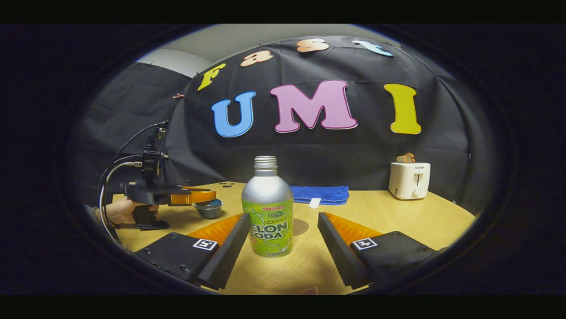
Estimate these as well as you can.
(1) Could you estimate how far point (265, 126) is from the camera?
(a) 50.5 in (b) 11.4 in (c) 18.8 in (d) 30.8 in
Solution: d
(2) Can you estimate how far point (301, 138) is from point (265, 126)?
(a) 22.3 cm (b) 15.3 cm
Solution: a
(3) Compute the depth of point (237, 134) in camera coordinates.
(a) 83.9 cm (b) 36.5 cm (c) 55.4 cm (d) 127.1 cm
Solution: a
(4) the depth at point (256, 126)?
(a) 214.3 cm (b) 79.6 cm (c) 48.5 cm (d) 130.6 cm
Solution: b
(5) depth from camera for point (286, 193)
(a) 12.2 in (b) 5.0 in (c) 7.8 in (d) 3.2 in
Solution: c
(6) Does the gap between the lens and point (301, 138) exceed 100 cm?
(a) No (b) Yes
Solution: a
